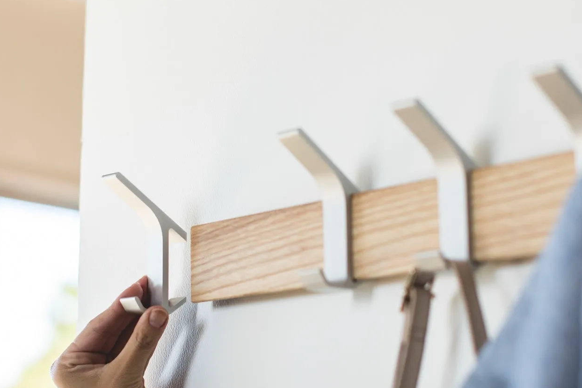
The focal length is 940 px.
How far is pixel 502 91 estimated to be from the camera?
0.65 metres

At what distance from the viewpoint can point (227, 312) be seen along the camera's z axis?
0.81 m

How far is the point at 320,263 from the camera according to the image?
702mm

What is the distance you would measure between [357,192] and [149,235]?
232 mm

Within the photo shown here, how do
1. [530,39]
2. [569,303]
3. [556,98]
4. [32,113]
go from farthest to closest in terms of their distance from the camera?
1. [32,113]
2. [530,39]
3. [556,98]
4. [569,303]

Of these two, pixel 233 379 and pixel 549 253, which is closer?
pixel 549 253

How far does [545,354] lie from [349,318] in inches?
11.2

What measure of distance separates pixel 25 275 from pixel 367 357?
8.01 feet

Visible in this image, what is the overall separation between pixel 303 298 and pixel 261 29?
0.84 ft

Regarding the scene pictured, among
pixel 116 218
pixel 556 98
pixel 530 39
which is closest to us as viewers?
pixel 556 98

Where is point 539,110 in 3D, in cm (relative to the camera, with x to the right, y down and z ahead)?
(16, -5, 63)

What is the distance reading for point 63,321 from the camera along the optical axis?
3002mm

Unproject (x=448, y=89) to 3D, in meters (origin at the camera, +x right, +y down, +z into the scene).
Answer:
(0.11, -0.08, 0.69)

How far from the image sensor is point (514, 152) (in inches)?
24.8

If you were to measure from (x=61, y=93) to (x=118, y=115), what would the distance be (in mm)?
2102

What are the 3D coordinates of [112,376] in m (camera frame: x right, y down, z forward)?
(-0.16, 0.16, 0.82)

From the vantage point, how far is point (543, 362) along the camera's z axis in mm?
438

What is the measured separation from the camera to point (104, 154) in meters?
0.99

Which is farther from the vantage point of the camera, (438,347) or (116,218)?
(116,218)

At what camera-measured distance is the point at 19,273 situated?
2.95 m

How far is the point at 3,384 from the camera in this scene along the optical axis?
2867 millimetres

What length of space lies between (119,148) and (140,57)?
0.10 meters

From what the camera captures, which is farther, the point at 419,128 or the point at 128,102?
the point at 128,102
